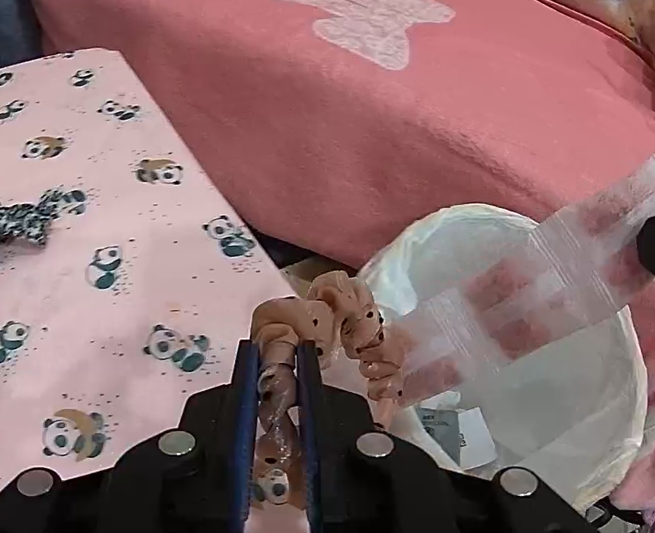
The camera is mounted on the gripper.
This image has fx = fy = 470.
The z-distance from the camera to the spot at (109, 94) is 363 millimetres.
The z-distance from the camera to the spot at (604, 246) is 127 millimetres.
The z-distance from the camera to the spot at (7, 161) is 289 millimetres.
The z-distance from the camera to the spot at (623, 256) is 123 millimetres.
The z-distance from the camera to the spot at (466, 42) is 517 millimetres.
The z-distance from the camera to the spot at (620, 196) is 125 millimetres.
